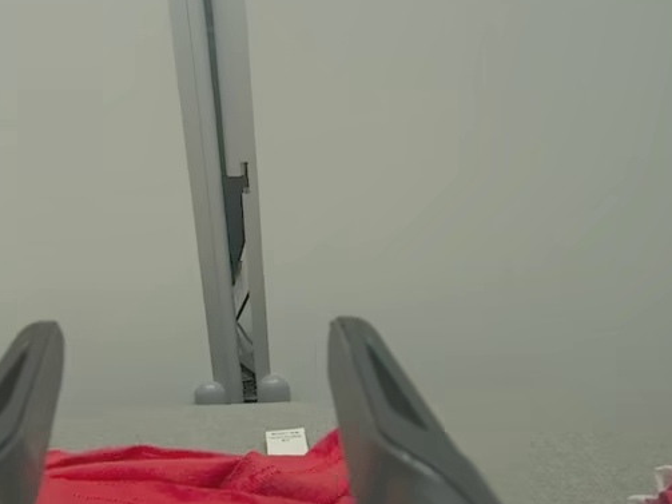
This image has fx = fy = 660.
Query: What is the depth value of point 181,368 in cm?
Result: 75.9
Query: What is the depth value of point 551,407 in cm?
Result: 48.6
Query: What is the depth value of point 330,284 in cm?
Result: 75.5
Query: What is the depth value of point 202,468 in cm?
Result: 33.8
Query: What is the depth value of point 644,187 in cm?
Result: 75.7
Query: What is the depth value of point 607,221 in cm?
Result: 76.4
